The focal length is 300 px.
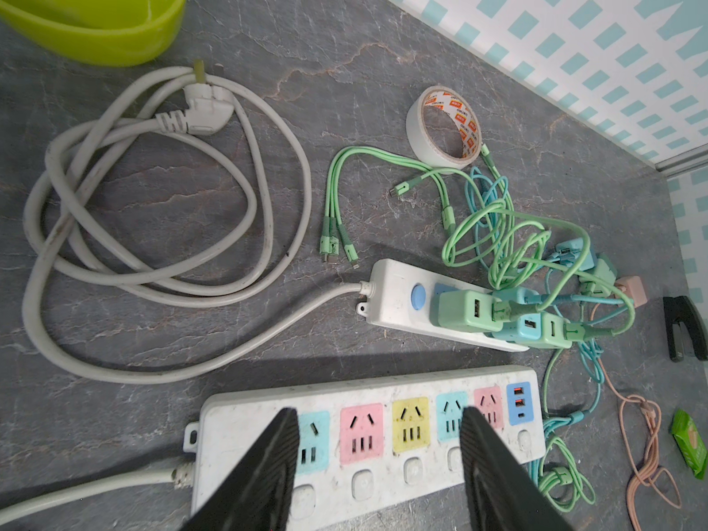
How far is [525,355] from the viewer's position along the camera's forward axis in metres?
0.33

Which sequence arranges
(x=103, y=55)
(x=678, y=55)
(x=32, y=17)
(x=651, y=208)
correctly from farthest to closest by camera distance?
(x=651, y=208) > (x=678, y=55) > (x=103, y=55) > (x=32, y=17)

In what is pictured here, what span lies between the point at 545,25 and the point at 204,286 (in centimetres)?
52.7

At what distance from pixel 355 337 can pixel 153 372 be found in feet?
0.46

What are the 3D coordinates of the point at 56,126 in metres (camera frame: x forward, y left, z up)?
(0.202, 0.188, 0.083)

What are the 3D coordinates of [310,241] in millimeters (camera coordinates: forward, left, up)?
(256, 36, 19)

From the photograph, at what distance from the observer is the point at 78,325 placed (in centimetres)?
19.0

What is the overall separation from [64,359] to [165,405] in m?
0.06

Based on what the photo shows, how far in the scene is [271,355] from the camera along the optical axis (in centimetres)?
22.8

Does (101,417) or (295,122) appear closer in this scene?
(101,417)

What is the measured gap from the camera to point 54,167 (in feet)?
0.59

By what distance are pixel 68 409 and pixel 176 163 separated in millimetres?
155

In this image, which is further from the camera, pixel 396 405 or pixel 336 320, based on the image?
pixel 336 320

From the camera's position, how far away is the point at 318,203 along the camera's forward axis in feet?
0.87

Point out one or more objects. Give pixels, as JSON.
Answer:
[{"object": "coiled white cord", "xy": [153, 230]}]

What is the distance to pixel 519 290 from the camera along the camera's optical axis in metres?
0.24

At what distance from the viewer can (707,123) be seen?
515mm

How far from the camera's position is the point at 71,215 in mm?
186
